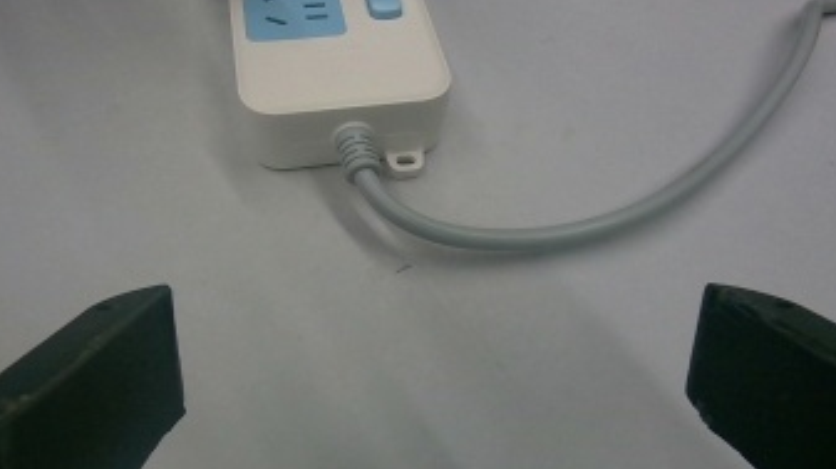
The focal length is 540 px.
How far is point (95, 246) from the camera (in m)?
0.168
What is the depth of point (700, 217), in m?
0.184
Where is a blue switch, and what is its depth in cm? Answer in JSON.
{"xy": [388, 8], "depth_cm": 18.8}
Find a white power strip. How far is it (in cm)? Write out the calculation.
Pixel: (338, 50)
Endpoints: (236, 75), (450, 75)
Size in the image = 450 − 236 = 214 px
Actual size ≈ 6.8 cm
Distance from the camera = focal length × actual size ÷ size in the image = 540 × 6.8 ÷ 214 = 17.2 cm
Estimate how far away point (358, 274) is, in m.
0.167
